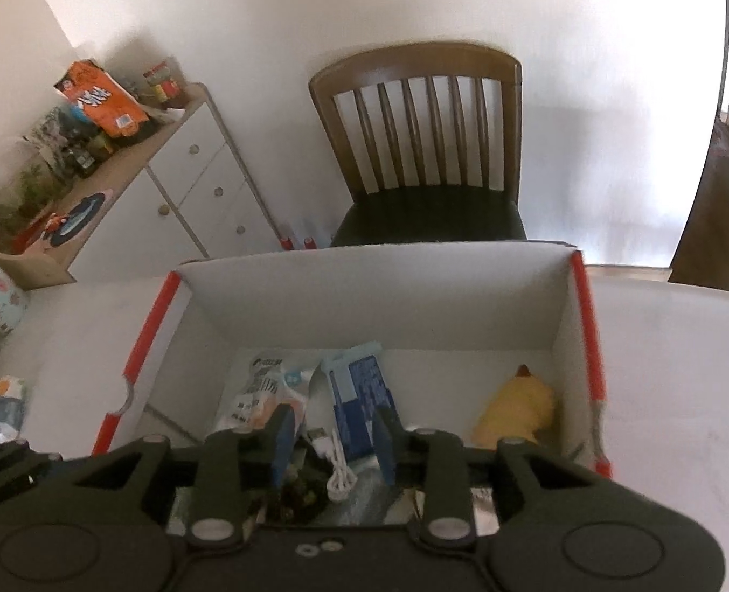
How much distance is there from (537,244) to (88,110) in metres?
0.979

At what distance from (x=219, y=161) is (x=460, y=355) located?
88.1 cm

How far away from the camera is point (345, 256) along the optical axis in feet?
0.807

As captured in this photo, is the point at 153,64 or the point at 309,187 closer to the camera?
the point at 153,64

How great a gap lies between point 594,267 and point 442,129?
67.7cm

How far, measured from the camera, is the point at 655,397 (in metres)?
0.239

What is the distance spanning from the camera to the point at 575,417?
0.188m

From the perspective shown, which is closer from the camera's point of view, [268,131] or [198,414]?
[198,414]

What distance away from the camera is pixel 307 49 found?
30.84 inches

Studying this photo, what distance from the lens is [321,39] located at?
0.758m

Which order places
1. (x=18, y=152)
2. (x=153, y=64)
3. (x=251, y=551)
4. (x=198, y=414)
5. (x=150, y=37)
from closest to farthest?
(x=251, y=551), (x=198, y=414), (x=18, y=152), (x=150, y=37), (x=153, y=64)

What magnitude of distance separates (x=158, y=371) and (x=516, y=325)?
0.252 meters

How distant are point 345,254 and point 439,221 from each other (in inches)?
27.15

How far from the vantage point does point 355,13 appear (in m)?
0.699

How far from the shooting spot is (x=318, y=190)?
1.120m

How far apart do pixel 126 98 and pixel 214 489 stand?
2.998ft

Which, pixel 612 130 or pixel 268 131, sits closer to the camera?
pixel 612 130

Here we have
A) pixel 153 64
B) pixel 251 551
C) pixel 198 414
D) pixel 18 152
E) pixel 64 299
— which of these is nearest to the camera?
pixel 251 551

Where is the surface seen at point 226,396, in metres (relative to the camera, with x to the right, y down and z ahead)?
(-0.119, 0.086, 0.324)

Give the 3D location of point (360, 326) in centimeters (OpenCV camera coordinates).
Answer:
(-0.3, 2.2, 29.9)

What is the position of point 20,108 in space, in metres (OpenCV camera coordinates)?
(-0.826, -0.487, 0.629)

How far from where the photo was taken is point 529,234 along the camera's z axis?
110.4 centimetres

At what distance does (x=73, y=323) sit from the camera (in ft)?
1.500
